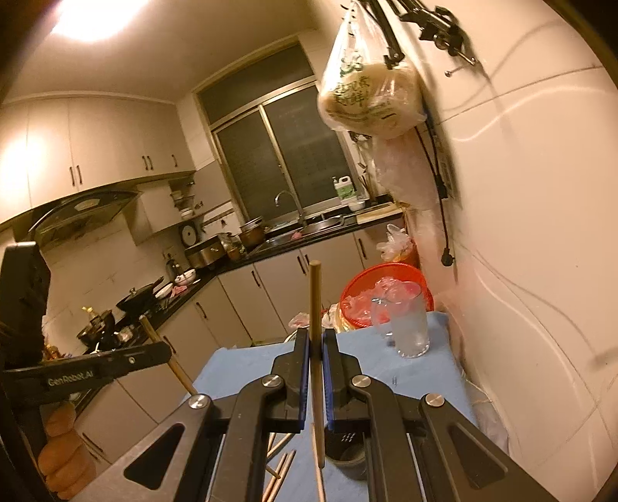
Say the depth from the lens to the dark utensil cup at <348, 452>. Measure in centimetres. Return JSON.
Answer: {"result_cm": 30}
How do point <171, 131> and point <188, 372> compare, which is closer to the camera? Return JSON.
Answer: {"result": "point <188, 372>"}
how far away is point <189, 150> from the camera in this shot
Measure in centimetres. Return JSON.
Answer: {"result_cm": 192}
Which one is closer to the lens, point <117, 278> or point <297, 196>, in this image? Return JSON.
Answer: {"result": "point <117, 278>"}
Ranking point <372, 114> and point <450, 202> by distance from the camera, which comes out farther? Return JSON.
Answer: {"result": "point <450, 202>"}
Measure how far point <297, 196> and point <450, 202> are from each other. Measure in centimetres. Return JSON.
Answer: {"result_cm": 173}
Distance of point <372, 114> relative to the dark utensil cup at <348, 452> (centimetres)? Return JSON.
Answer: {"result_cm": 63}
